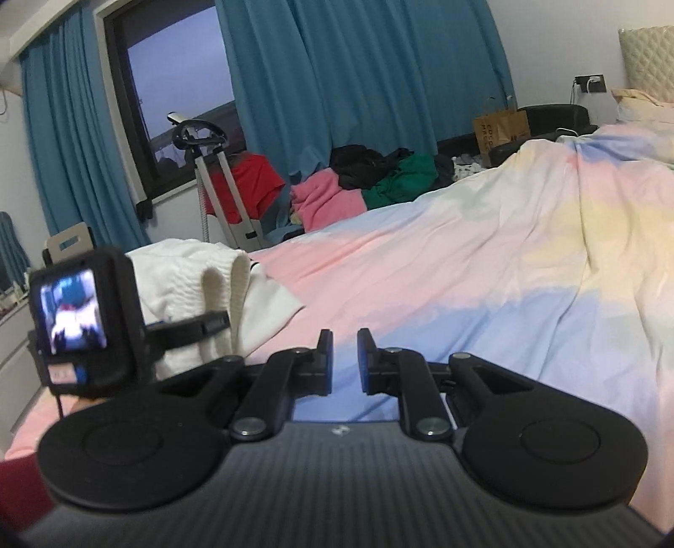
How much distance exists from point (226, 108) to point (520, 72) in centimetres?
184.7

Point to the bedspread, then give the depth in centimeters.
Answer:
(485, 274), 35.5 centimeters

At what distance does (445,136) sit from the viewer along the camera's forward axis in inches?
65.49

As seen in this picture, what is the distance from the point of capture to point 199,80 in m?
1.567

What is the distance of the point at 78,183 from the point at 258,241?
141.2cm

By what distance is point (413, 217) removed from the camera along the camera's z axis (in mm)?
555

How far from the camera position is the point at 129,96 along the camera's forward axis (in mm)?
1523

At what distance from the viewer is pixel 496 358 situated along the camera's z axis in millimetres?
240

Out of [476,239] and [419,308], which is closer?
[419,308]

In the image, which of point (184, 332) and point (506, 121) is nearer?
point (184, 332)

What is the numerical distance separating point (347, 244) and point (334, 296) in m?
0.147

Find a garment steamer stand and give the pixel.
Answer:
(211, 177)

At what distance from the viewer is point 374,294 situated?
385 mm

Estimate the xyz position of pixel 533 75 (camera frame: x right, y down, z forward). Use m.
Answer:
(1.138, -1.140, 1.361)

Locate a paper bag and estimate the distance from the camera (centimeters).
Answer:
[501, 125], 132.8 centimeters

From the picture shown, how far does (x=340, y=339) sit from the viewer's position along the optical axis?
322 millimetres

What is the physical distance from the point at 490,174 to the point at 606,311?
474 mm

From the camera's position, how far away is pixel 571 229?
0.368m

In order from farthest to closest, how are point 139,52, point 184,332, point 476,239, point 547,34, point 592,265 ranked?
1. point 139,52
2. point 547,34
3. point 476,239
4. point 592,265
5. point 184,332

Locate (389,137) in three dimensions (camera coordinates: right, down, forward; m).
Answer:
(0.258, -0.720, 1.649)
